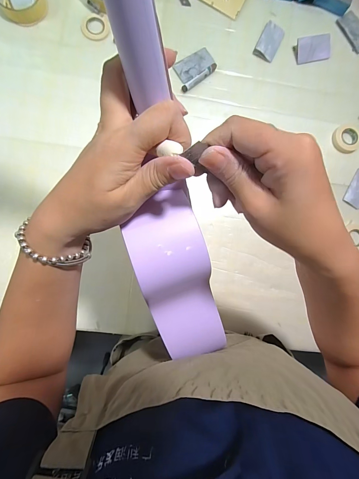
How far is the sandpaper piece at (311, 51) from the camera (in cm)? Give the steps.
Edges: (296, 48), (330, 48)
Real size ≈ 6.8 cm
Size in the image = 330 - 296 = 34 px
Focal length ≈ 250 px
Distance from the camera = focal length * real size / size in the image = 250 * 6.8 / 34 = 50.0 cm
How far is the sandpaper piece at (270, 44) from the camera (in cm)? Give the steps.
Edges: (277, 25), (261, 58)
Real size ≈ 7.3 cm
Size in the image = sqrt((277 - 261)^2 + (58 - 25)^2) = 37 px
Distance from the camera = focal length * real size / size in the image = 250 * 7.3 / 37 = 49.3 cm
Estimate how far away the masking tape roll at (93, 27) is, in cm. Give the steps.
Edges: (81, 28), (109, 28)
Real size ≈ 5.3 cm
Size in the image = 109 - 81 = 28 px
Distance from the camera = focal length * real size / size in the image = 250 * 5.3 / 28 = 47.3 cm
